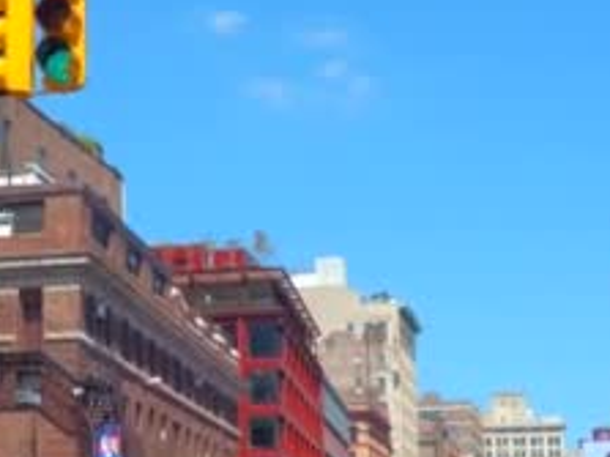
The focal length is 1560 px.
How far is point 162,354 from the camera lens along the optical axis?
232 feet

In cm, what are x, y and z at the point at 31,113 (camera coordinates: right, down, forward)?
(-1322, -555, 7510)

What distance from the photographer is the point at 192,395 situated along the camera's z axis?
76.4 metres

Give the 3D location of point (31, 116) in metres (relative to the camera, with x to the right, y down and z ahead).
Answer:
(-13.23, -5.42, 75.15)

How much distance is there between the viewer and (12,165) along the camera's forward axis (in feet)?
234

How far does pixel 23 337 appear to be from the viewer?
58.2 meters

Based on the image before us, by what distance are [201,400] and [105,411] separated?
20610mm

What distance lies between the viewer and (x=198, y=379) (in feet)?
255

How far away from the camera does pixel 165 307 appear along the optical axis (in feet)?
232

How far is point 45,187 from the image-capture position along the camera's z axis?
194 feet

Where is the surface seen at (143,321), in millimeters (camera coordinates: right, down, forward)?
(-6970, 4009, 66971)

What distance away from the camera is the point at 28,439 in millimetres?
56489

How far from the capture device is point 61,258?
5809 centimetres
